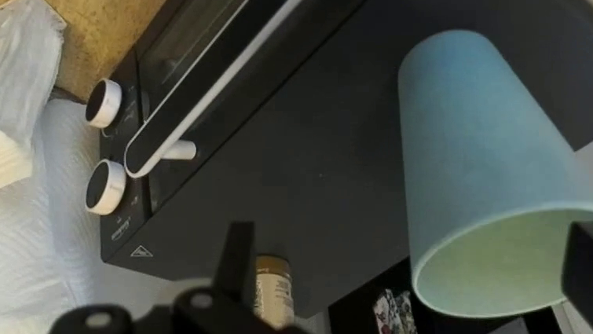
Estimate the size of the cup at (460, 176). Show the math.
Real span ≈ 12.8 cm
Edges: (398, 94), (556, 303)
Span in the image = √((556 − 398)² + (303 − 94)²) = 262 px
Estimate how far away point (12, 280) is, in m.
0.402
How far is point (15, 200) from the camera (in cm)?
44.0
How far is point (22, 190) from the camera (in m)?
0.447
